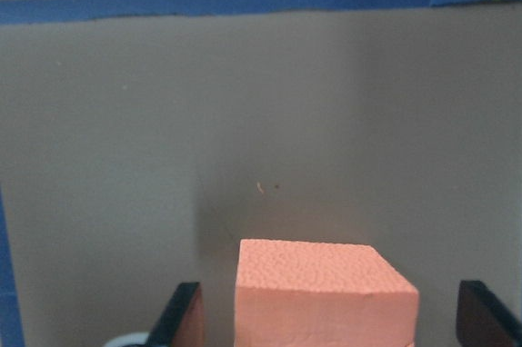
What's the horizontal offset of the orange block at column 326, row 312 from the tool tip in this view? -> left by 0.2 centimetres
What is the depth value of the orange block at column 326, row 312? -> 13.4 centimetres
